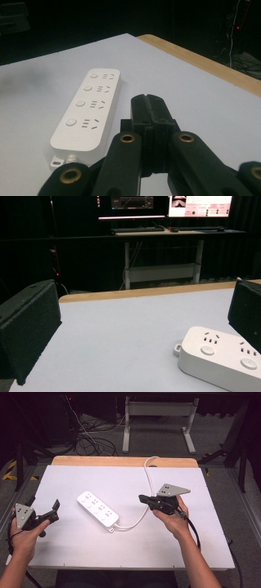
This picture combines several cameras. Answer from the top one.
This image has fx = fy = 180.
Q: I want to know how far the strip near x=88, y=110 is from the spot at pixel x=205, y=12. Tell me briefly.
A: Roughly 1572 mm.
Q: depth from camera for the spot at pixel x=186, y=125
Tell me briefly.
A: It's about 297 mm away.
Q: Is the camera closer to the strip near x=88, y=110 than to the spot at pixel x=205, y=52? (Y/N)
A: Y
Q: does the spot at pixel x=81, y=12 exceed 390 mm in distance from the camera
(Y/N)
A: Y
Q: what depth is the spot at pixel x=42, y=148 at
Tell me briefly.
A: 259 mm, roughly.
